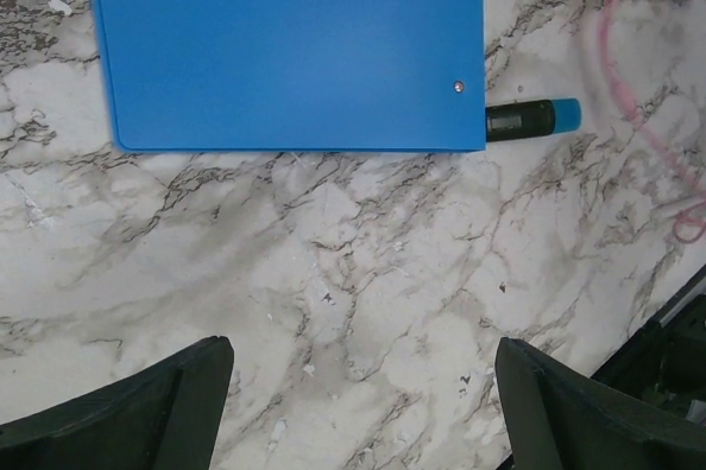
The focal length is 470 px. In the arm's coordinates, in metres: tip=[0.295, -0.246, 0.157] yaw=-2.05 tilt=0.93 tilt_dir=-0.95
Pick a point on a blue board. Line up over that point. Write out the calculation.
Blue board: pixel (231, 74)
Going straight down, the gripper lands at: (244, 307)
Offset right in the picture ≈ -0.008 m
Offset up in the picture ≈ 0.126 m
Picture right, in the arm's axes = (cos(yaw), sin(yaw)) = (cos(-2.05), sin(-2.05)) = (-0.461, -0.887)
Picture up, in the arm's axes = (-sin(yaw), cos(yaw)) = (0.887, -0.461)
Move = offset right * picture right + offset up * picture up = -0.008 * (-0.461, -0.887) + 0.126 * (0.887, -0.461) = (0.115, -0.051) m
Goal = tip + move = (0.295, -0.246) + (0.115, -0.051) = (0.410, -0.297) m
Distance to move = sqrt(0.115^2 + (-0.051)^2) = 0.126 m
Lined up to begin with (within 0.02 m)? 0.126 >= 0.02, so no
